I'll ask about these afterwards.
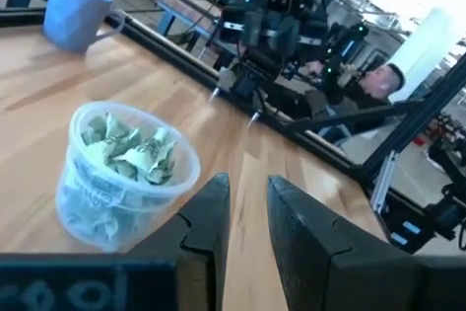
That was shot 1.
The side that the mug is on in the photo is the left.
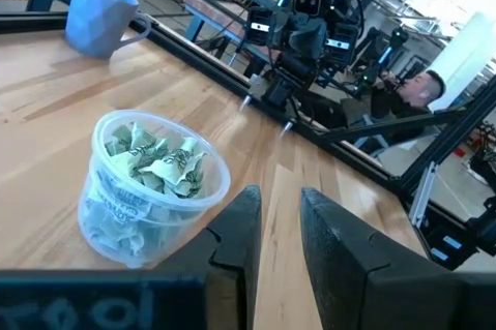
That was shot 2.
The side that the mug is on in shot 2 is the left.
